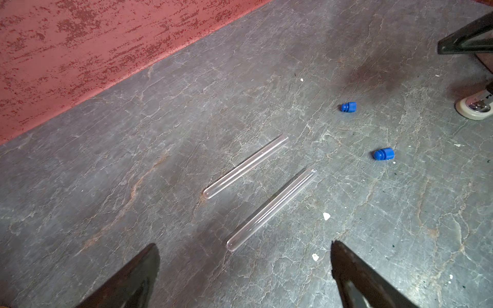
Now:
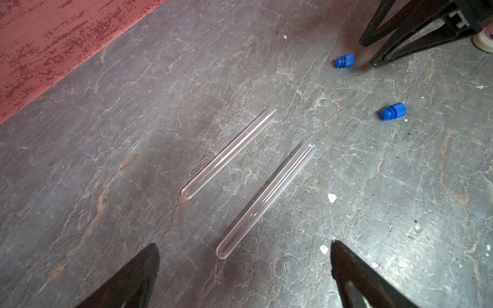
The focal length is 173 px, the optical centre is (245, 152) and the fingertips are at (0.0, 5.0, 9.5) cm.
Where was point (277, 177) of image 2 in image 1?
[283, 192]
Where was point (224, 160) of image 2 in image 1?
[241, 171]
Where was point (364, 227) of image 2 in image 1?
[350, 244]
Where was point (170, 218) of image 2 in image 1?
[191, 212]
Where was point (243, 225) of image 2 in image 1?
[250, 227]
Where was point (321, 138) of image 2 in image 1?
[322, 166]
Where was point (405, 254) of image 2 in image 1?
[381, 271]
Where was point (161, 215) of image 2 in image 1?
[183, 209]
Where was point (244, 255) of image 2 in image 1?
[248, 252]
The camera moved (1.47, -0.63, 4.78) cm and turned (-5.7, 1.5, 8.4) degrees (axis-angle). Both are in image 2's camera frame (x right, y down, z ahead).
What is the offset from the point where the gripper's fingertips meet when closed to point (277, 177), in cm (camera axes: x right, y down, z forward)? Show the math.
Match in image 1: (283, 192)
Lens distortion: small
With the camera's turn undone = (283, 192) rotated by (5.7, -1.5, -8.4) degrees = (282, 169)
Shift in y = 169 - 177 = -8 px, too small to triangulate
Estimated depth ≈ 20.0 cm
Right of the camera ≈ 3.7 cm
Down from the camera ≈ 2.6 cm
Offset = (right, down, depth) - fingertips = (3.7, 2.6, 20.0) - (0.0, 5.0, 9.5) = (3.7, -2.4, 10.5) cm
Between the fingers? no
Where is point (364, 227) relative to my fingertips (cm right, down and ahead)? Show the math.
Match in image 1: (350, 244)
Lens distortion: small, but non-square pixels can throw off triangulation
Estimated depth ≈ 17.0 cm
Right of the camera ≈ 11.7 cm
Down from the camera ≈ 6.9 cm
Offset = (right, down, depth) - fingertips = (11.7, 6.9, 17.0) - (0.0, 5.0, 9.5) = (11.7, 1.9, 7.5) cm
Between the fingers? no
